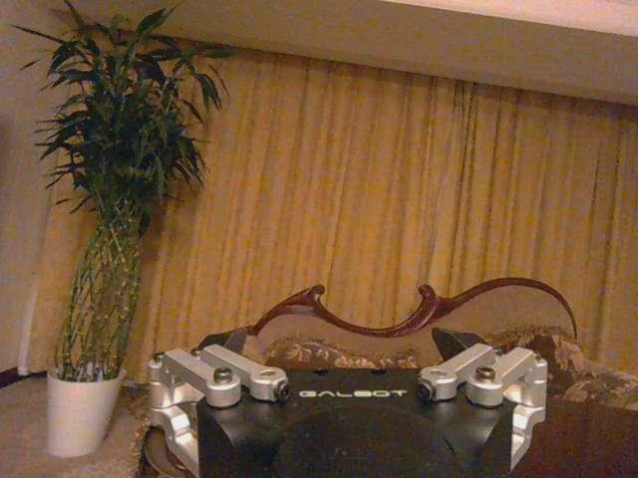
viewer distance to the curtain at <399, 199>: 101.2 in
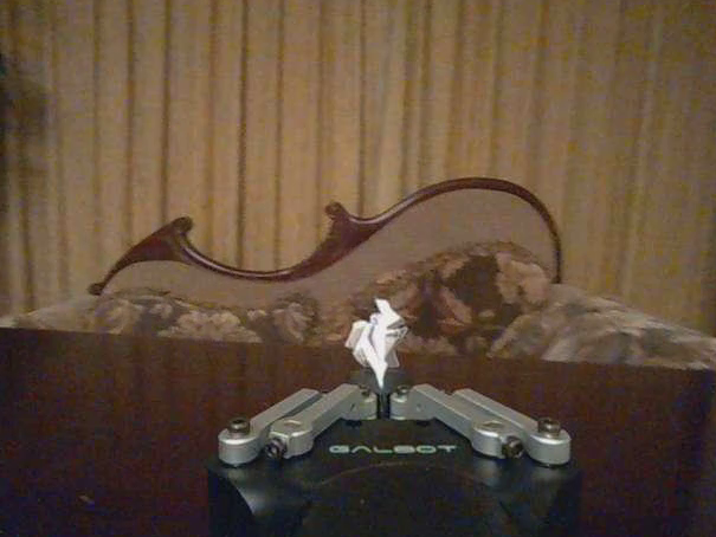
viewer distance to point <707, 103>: 81.0 in
